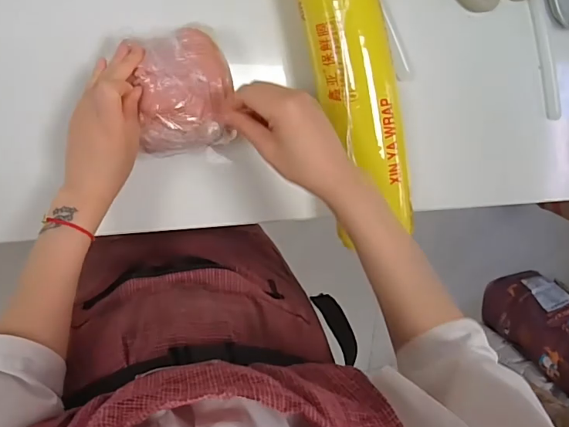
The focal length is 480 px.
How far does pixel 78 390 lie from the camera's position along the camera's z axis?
367mm

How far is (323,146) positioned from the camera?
39.4 cm

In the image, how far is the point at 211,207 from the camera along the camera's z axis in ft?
1.926

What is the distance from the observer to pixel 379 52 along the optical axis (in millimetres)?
505

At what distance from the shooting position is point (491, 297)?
1.752 meters

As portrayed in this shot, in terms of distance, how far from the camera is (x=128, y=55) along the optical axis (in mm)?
419

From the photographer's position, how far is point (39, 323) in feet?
1.111

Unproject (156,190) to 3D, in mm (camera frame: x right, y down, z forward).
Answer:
(-151, -28, 553)

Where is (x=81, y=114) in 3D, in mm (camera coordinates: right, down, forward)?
(-181, -93, 398)

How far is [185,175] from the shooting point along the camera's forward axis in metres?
0.559

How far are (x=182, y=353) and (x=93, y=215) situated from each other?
152 millimetres

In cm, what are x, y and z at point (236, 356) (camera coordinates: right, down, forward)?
(-3.8, 12.0, 38.7)

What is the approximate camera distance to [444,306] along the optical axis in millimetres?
388
